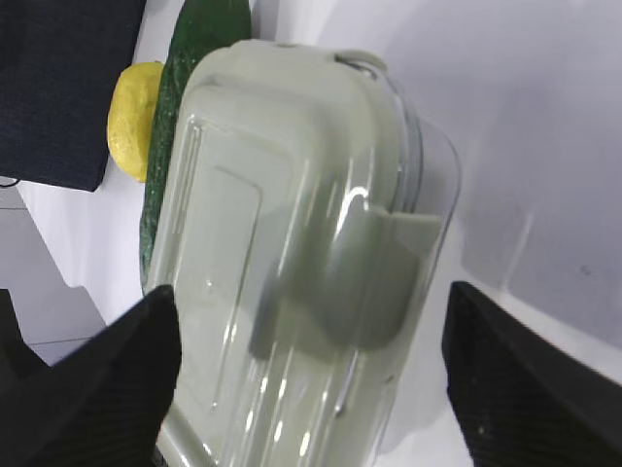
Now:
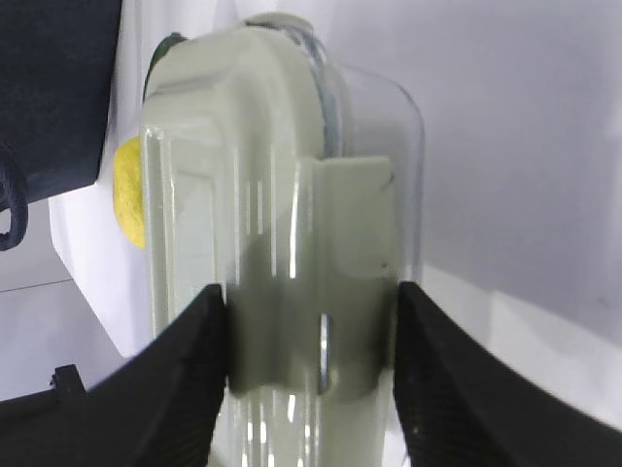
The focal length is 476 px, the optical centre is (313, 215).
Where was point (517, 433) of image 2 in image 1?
on the gripper
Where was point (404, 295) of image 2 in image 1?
on the gripper
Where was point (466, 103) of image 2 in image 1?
[494, 81]
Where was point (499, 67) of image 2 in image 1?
[532, 53]
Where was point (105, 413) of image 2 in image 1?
on the gripper
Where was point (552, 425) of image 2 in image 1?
on the gripper
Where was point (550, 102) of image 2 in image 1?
[572, 91]
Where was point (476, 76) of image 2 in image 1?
[509, 58]
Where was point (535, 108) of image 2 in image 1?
[557, 94]
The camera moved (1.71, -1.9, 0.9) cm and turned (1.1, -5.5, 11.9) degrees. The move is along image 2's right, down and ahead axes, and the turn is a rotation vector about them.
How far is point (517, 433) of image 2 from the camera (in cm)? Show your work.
In image 1: it moves with the camera, so can't triangulate
Depth by eye ~ 6.2 cm
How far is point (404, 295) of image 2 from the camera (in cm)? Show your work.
In image 1: it moves with the camera, so can't triangulate
Depth by eye ~ 10.8 cm
